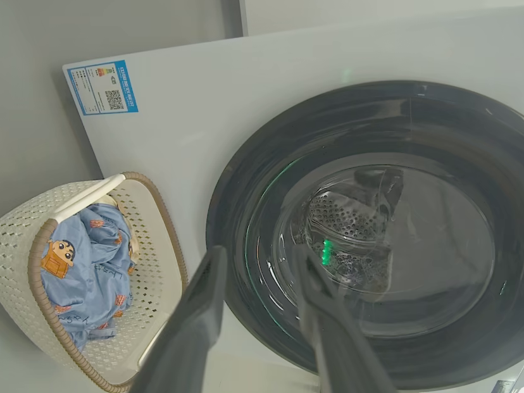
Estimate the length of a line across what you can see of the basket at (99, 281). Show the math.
Actual size ~ 24.6 cm
Opposite edges: (21, 329), (176, 236)
Size in pixels = sqrt((176 - 21)**2 + (329 - 236)**2) = 181 px
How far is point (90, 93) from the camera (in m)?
0.45
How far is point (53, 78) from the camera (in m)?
0.47
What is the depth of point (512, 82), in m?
0.30
